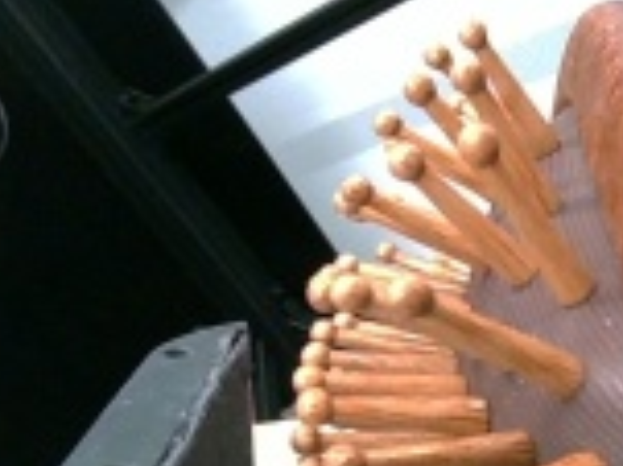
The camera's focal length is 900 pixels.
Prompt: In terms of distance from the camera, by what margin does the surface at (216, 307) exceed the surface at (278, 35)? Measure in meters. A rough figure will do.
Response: 0.4 m

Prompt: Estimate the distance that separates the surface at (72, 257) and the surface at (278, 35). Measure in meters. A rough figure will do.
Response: 0.5 m

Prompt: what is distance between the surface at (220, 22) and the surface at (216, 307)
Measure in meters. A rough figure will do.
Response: 0.5 m

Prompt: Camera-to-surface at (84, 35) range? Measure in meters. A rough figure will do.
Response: 1.4 m

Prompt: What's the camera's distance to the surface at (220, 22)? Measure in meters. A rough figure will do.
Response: 1.6 m

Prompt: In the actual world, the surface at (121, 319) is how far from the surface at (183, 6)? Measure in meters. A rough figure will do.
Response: 0.5 m

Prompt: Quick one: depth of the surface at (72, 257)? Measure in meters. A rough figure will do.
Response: 1.5 m

